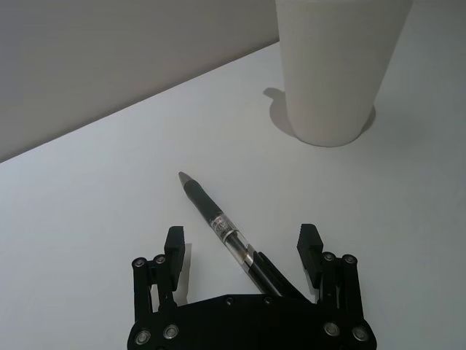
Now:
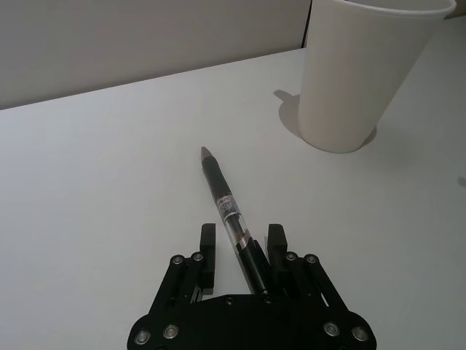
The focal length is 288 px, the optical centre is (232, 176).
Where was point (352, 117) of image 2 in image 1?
[343, 108]
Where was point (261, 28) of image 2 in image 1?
[239, 27]
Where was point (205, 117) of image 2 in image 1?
[194, 133]
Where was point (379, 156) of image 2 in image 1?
[382, 141]
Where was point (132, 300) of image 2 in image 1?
hidden
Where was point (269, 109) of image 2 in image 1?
[259, 111]
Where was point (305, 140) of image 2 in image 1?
[299, 138]
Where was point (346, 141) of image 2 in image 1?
[342, 133]
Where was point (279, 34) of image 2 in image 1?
[259, 29]
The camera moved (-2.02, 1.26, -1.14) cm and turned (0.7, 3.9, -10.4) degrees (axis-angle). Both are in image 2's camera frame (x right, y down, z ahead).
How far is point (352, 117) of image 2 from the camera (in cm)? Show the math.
In image 1: (343, 108)
Lens distortion: small
Without the rotation = (343, 108) rotated by (-0.7, -3.9, 10.4) degrees = (331, 132)
Parallax in x = 331 − 352 = -21 px
Pixels from centre = 331 − 232 = 99 px
Depth = (focal length × move right − pixels from centre × move ahead) ÷ parallax = (288 × (-2.02) − 99 × (-1.14)) ÷ (-21) = (-581.76 − (-112.86)) ÷ (-21) = -468.9 ÷ (-21) = 22.3 cm
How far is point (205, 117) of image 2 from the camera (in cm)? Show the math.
In image 1: (194, 133)
Lens distortion: small
Without the rotation = (194, 133) rotated by (-0.7, -3.9, 10.4) degrees = (182, 128)
Parallax in x = 182 − 205 = -23 px
Pixels from centre = 182 − 232 = -50 px
Depth = (focal length × move right − pixels from centre × move ahead) ÷ parallax = (288 × (-2.02) − (-50) × (-1.14)) ÷ (-23) = (-581.76 − 57) ÷ (-23) = -638.76 ÷ (-23) = 27.8 cm
